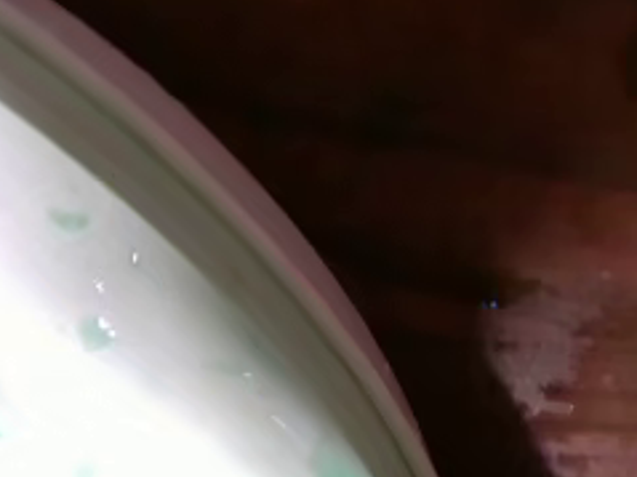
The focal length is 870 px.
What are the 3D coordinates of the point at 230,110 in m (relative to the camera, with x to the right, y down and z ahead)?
(-0.011, -0.016, 0.116)

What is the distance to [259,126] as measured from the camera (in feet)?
0.382

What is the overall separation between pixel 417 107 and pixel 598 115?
23 mm

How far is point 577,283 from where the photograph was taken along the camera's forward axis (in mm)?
118

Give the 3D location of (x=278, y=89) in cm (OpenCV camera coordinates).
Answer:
(-0.5, -1.9, 11.4)

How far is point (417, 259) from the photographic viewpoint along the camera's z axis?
12.0 cm

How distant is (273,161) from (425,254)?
24mm

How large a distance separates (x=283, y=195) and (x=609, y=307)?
0.157 feet

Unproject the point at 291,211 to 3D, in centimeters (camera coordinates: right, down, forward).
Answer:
(-0.3, -0.3, 12.0)

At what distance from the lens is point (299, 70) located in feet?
0.371

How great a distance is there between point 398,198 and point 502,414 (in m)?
0.037

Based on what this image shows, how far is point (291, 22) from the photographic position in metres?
0.111

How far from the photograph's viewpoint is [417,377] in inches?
4.97

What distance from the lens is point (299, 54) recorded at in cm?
11.3

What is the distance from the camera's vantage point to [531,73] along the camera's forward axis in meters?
0.109

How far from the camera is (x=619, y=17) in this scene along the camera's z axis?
105 millimetres

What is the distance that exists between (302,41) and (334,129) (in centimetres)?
1.2
